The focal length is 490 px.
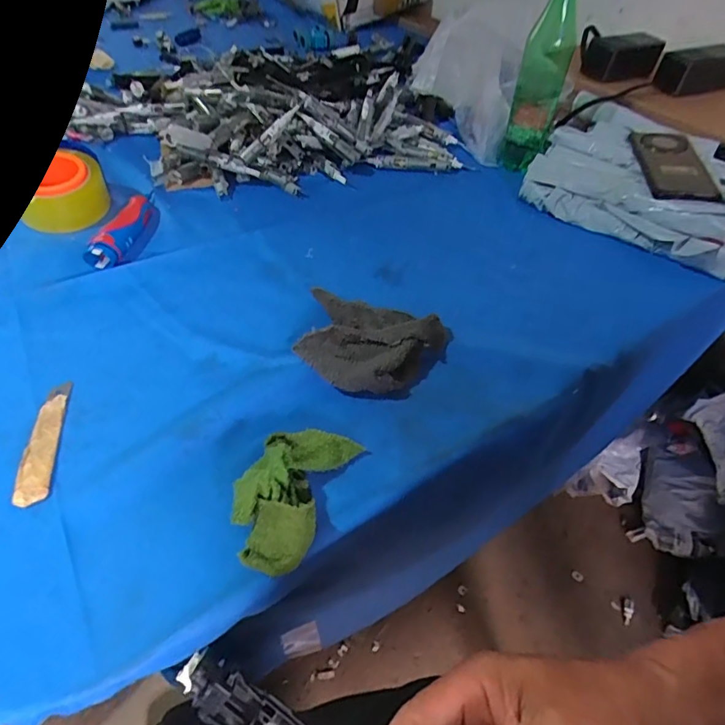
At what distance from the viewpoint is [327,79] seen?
0.762m

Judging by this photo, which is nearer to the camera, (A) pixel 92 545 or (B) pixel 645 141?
(A) pixel 92 545

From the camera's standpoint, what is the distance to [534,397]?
1.426 ft

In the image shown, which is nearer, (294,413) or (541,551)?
(294,413)

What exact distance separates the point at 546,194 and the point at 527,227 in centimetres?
5.6

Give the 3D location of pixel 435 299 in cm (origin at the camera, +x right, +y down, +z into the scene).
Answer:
(7.6, -6.6, 51.1)

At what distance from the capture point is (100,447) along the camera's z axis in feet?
1.260

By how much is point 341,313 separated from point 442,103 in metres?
0.502

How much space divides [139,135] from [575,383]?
72.5cm

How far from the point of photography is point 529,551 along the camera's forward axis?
997 millimetres

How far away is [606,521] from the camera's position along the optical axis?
101.8cm

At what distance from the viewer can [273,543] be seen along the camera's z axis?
12.19 inches

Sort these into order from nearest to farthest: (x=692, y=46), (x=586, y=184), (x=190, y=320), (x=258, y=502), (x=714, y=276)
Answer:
(x=258, y=502) → (x=190, y=320) → (x=714, y=276) → (x=586, y=184) → (x=692, y=46)

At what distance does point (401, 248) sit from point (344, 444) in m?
0.280

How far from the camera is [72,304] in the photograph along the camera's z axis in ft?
1.619

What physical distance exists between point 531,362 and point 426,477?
165 mm

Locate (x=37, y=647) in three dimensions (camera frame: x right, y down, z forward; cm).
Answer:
(-19.2, 16.8, 28.9)

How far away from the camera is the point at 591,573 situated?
0.961m

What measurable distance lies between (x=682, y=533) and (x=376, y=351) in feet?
2.785

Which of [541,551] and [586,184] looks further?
[541,551]

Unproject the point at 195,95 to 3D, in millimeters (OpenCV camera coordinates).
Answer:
(-243, -388, 713)

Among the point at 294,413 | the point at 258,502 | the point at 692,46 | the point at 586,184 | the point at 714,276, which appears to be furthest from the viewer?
the point at 692,46

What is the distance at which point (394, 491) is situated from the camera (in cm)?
37.2
